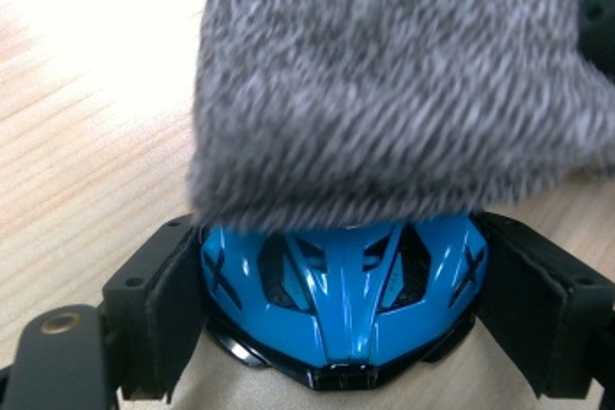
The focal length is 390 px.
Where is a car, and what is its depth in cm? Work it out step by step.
Location: (340, 303)
Edge pixels: (211, 311), (476, 298)
Apparent size = sqrt((476 - 211)^2 + (311 - 298)^2) = 265 px
Physical size ≈ 5.5 cm
Depth = focal length * physical size / apparent size = 390 * 5.5 / 265 = 8.1 cm
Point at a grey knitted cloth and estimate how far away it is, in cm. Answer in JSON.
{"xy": [389, 110], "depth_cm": 6.4}
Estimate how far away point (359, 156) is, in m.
0.064
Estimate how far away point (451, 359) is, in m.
0.096
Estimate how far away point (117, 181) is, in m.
0.123
